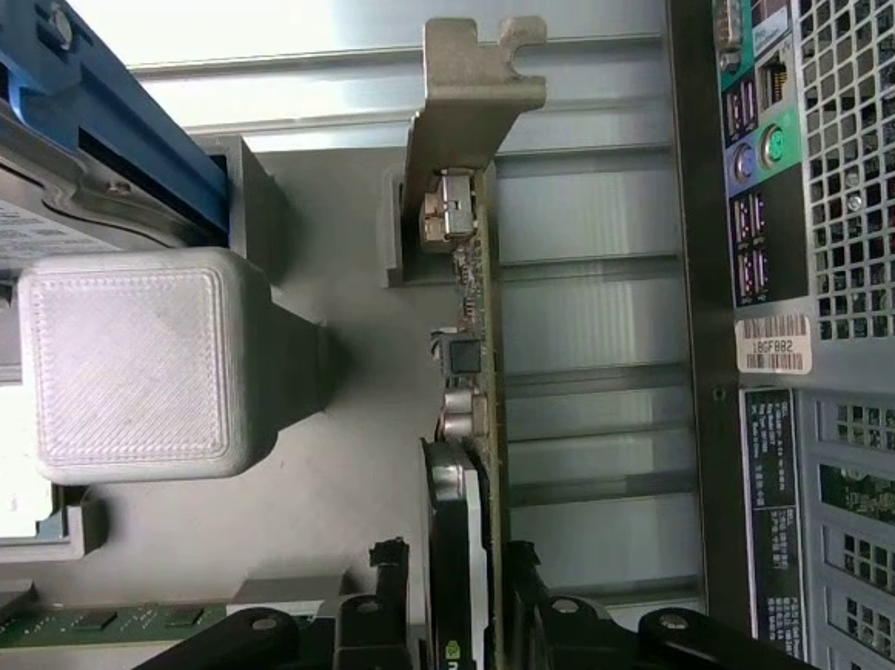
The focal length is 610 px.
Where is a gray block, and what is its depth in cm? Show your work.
Position in the image: (125, 362)
Endpoints: (173, 251), (185, 480)
Span in pixels = √((185 - 173)² + (480 - 251)²) = 229 px
True span ≈ 2.8 cm
Depth = focal length × true span / span in pixels = 610 × 2.8 / 229 = 7.5 cm
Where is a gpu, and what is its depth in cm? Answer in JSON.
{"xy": [472, 464], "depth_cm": 14.4}
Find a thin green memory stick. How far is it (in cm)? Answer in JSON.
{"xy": [88, 624], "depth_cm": 19.5}
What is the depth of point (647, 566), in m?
0.223
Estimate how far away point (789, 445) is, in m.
0.204
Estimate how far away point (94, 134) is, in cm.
10.1
